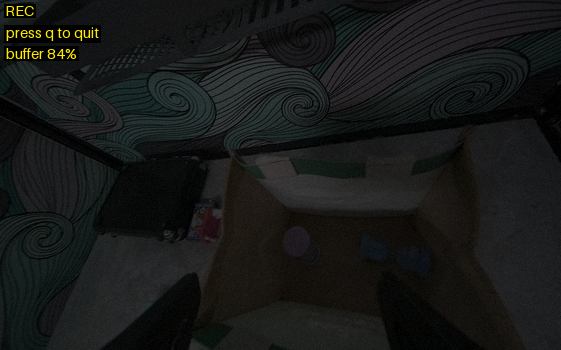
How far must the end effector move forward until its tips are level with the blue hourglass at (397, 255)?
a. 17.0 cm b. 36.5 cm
a
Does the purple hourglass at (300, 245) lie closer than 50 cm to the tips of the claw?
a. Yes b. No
a
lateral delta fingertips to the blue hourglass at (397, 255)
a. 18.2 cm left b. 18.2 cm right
b
